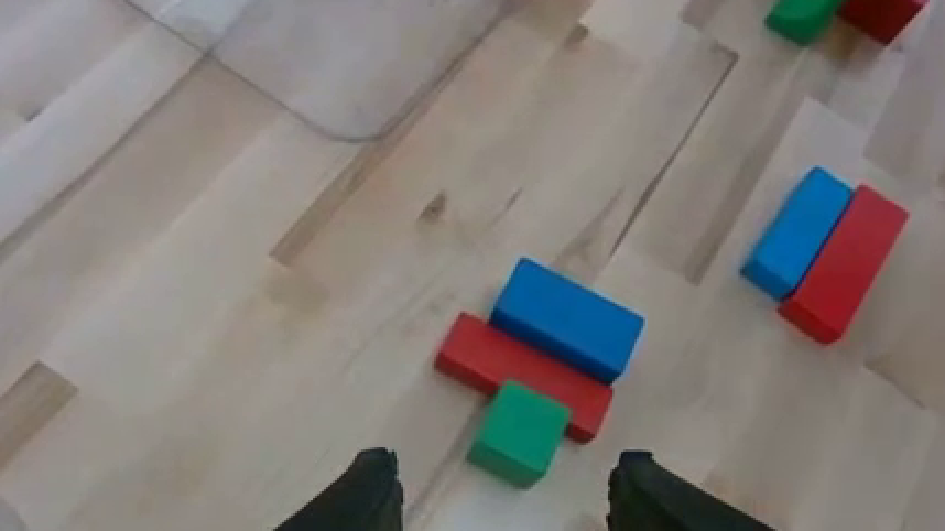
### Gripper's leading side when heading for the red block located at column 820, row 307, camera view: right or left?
right

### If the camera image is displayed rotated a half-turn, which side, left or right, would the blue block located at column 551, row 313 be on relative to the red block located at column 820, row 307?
right

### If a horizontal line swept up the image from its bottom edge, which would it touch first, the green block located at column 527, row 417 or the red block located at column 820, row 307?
the green block

